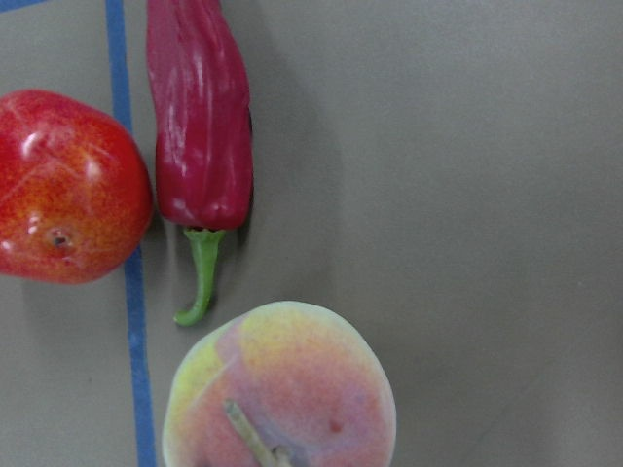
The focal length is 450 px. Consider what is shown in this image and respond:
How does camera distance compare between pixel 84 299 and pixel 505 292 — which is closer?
pixel 505 292

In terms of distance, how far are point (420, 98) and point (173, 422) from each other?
164 millimetres

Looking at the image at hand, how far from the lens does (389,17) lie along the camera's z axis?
0.21 m

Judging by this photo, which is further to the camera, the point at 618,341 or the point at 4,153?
the point at 618,341

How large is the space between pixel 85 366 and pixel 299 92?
0.17 metres

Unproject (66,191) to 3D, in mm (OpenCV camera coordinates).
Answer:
(-86, -14, 158)

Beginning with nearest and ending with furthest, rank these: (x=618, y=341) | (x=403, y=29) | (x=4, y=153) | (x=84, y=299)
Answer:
(x=4, y=153)
(x=618, y=341)
(x=403, y=29)
(x=84, y=299)

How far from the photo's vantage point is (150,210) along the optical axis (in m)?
0.20

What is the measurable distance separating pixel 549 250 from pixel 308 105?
0.12 metres

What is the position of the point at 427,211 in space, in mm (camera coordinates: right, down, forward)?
(52, -9, 200)

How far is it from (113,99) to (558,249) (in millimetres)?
224

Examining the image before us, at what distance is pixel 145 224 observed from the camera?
7.58 inches

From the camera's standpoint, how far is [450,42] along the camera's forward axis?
200 millimetres

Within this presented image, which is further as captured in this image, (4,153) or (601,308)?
(601,308)

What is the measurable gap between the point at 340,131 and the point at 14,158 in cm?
12.9

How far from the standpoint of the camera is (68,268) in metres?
0.17

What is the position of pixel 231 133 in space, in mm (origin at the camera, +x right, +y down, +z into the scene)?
(-34, -42, 191)

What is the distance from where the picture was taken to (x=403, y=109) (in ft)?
0.67

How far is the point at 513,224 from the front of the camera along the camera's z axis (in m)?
0.19

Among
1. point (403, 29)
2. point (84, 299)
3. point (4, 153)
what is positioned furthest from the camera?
point (84, 299)

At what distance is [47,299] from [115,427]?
0.08 meters

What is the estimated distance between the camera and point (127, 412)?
0.738 ft

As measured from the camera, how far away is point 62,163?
158mm
